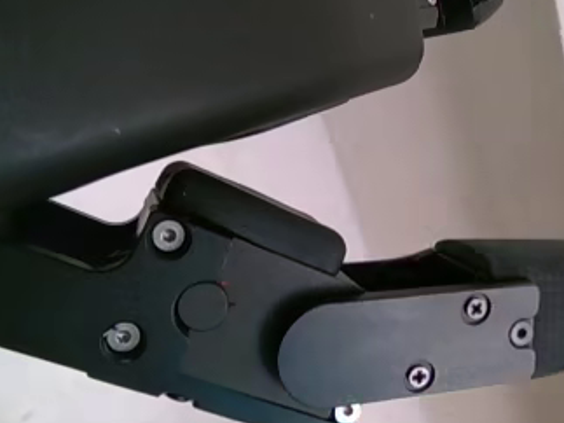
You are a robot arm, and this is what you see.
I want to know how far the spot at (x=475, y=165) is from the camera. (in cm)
The camera sees the spot at (x=475, y=165) at a depth of 52.3 cm.
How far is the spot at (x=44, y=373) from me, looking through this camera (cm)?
The spot at (x=44, y=373) appears at a camera distance of 28.0 cm.
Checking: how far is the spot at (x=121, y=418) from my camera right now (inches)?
The z-distance from the camera to the spot at (x=121, y=418) is 12.2 in.
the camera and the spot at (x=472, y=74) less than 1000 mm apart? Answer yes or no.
yes
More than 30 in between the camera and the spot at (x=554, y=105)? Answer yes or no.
no
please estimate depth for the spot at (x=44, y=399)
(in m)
From the lens, the spot at (x=44, y=399) is about 0.278 m away.
